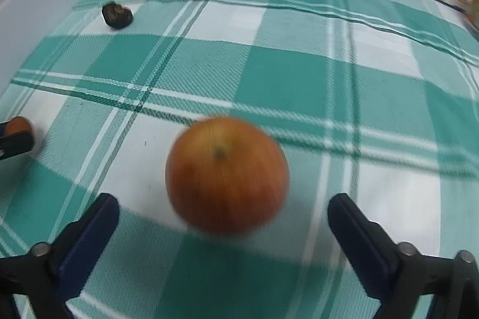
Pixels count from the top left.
Prompt: Can you see whether the apple near column 226, row 171 or the green-and-white checked cloth is farther from the camera?
Response: green-and-white checked cloth

Prompt: I'm curious how wide the apple near column 226, row 171 is. I need it in cm. Leave out the unit.
Response: 6.0

